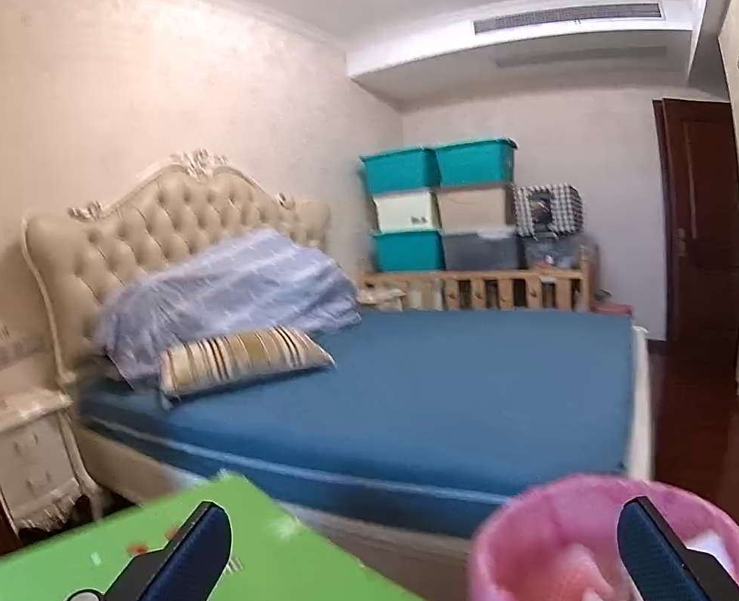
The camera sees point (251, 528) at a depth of 1.4 feet.
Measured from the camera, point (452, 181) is 10.8 feet away.
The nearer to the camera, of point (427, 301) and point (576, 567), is point (576, 567).
